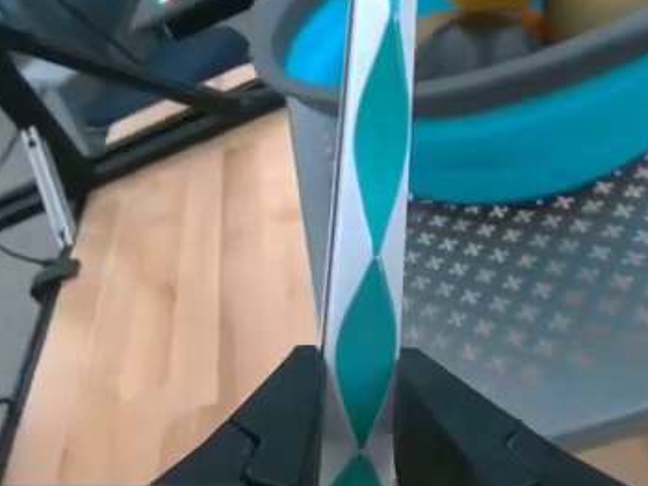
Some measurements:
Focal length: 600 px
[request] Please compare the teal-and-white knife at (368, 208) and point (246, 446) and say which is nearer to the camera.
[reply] Point (246, 446) is closer.
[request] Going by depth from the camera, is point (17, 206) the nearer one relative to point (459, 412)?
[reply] no
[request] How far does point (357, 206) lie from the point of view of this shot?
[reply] 9.8 cm or so.
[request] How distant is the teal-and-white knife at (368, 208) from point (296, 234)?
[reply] approx 44.7 cm
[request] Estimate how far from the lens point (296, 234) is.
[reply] Somewhere near 54.3 cm.
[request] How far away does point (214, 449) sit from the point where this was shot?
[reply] Estimated at 6.5 cm.
